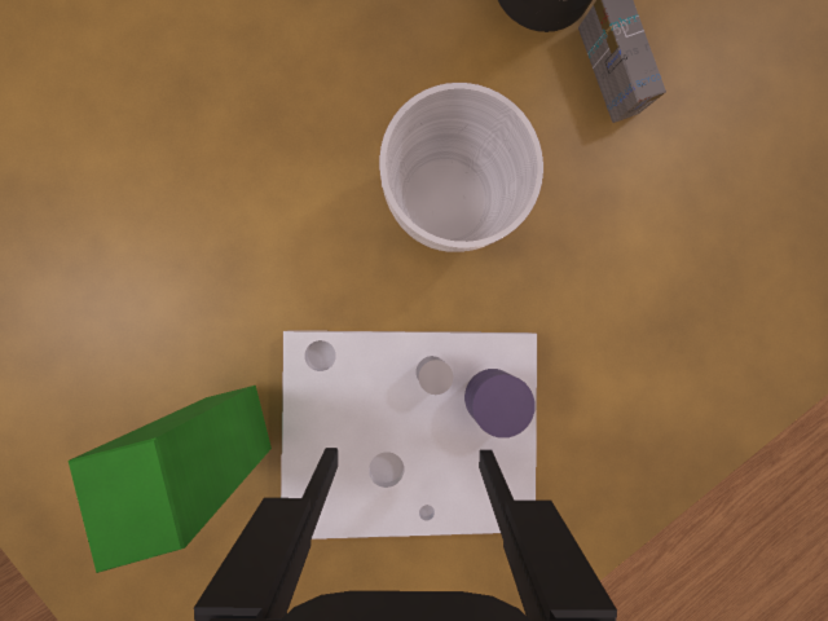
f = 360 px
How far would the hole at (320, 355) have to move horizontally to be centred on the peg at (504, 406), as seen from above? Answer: 10.6 cm
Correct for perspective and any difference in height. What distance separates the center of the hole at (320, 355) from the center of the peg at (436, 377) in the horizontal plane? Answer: 6.7 cm
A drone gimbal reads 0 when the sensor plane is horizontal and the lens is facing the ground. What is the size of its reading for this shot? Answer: 4 degrees
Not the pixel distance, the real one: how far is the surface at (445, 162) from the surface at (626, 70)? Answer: 11.8 cm
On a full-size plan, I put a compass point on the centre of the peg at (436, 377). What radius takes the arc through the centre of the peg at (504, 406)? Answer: 4.0 cm
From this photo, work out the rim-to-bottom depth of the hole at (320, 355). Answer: 0.9 cm
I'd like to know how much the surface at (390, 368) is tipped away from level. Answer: 0 degrees
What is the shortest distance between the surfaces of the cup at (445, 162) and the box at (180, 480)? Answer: 12.4 cm
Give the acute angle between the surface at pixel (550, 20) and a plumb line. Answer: 1 degree
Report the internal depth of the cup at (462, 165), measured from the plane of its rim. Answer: 5.3 cm
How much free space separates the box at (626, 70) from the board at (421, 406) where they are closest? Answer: 14.9 cm
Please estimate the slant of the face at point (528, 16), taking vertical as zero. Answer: 0 degrees
